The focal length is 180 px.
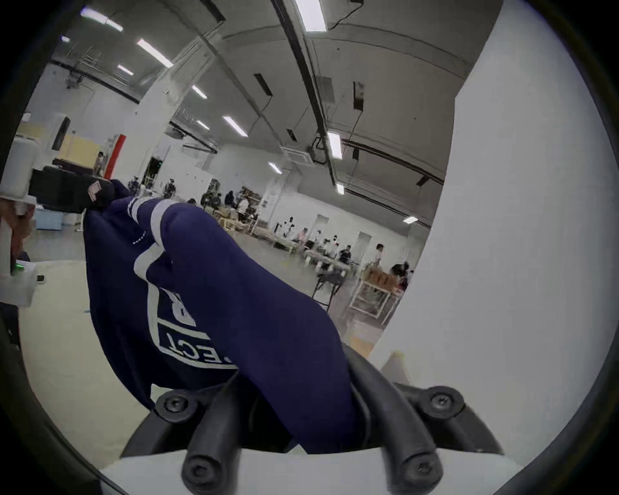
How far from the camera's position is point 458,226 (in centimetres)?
65.6

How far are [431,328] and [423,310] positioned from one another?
0.136m

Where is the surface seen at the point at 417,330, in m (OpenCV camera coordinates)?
(0.463, 0.356, 0.651)

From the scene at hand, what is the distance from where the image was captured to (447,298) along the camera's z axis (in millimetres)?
554

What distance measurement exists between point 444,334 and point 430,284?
302 mm

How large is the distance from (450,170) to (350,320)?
123.39 inches

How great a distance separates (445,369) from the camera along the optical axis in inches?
14.61

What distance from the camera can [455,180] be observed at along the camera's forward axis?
0.776m

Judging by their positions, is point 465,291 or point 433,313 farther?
point 433,313

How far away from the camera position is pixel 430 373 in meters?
0.421

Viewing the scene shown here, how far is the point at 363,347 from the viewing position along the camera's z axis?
2340 millimetres

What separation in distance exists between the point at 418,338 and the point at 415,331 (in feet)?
0.185

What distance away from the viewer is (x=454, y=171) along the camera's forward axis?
0.816 metres

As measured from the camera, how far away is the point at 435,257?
0.780 meters

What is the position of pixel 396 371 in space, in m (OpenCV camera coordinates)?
(0.358, 0.509, 0.591)

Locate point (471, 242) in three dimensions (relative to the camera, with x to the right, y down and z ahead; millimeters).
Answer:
(619, -20, 521)

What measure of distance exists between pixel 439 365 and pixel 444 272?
0.398 metres

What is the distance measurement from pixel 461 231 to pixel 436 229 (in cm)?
27.4

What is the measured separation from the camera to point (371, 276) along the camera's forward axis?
13.303 ft
